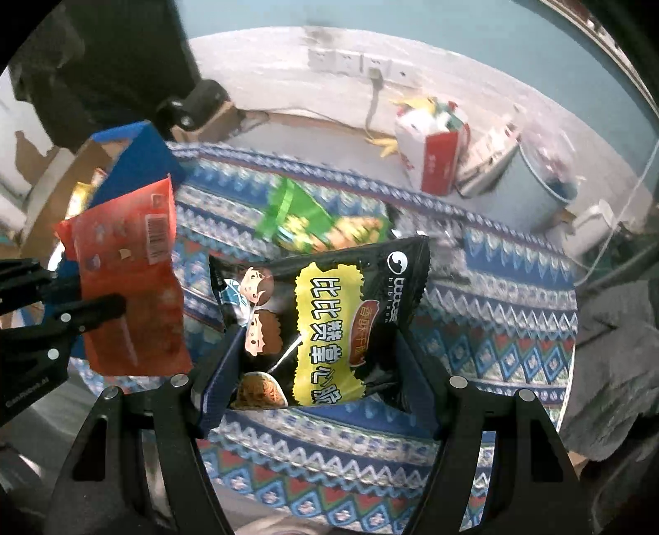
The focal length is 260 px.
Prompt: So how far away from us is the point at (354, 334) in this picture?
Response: I'd estimate 10.0cm.

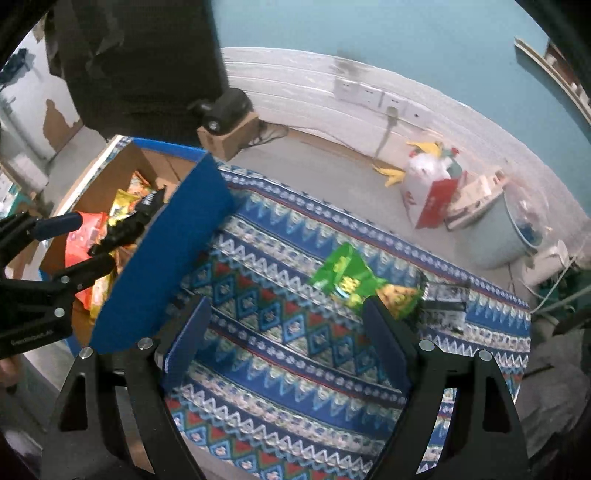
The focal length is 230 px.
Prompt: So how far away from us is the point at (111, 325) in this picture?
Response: I'd estimate 18.4cm.

